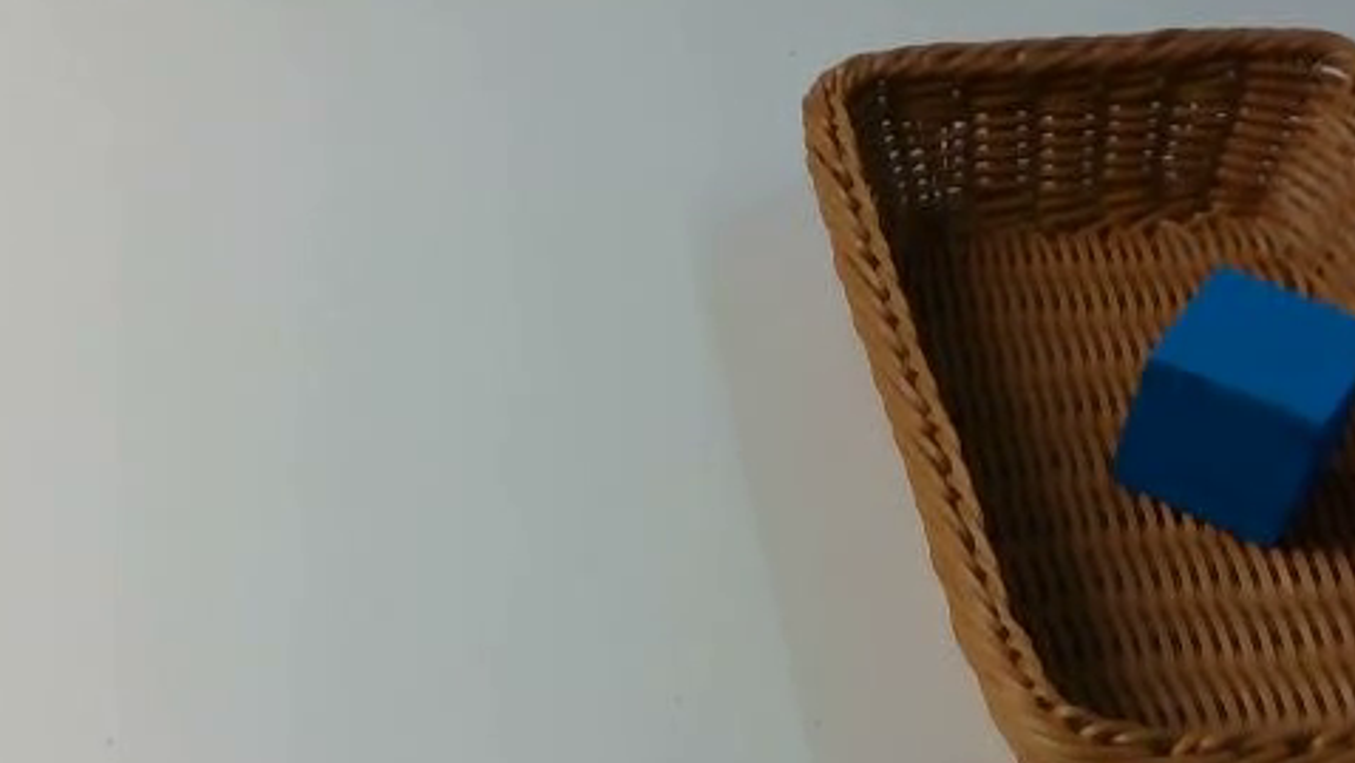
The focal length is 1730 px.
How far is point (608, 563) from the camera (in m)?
0.537
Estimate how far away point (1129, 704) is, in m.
0.486
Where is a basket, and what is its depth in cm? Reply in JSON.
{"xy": [905, 355], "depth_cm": 51.6}
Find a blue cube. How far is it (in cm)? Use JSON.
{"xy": [1248, 398], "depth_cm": 49.3}
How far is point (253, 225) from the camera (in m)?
0.654
